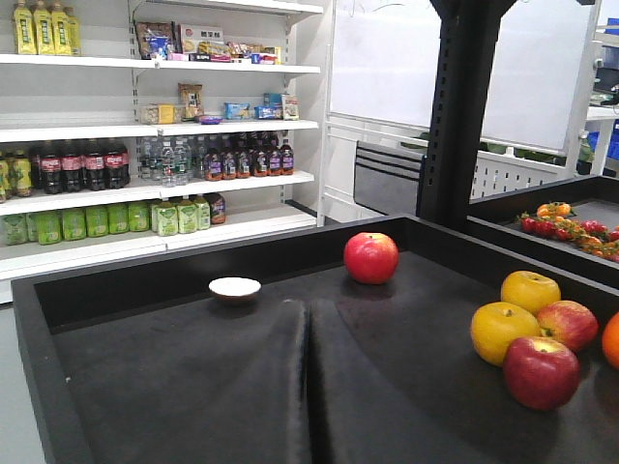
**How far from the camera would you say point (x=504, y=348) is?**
Roughly 59.2 centimetres

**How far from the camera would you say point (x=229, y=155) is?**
Roughly 257.4 centimetres

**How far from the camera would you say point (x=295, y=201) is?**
Roughly 326.7 centimetres

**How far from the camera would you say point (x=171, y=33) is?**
Roughly 243.8 centimetres

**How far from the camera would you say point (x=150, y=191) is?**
Roughly 235.4 centimetres

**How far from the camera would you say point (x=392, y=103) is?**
Roughly 200.3 centimetres

